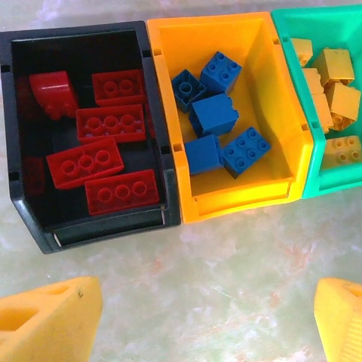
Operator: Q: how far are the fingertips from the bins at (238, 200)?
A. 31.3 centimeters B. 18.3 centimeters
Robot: B. 18.3 centimeters
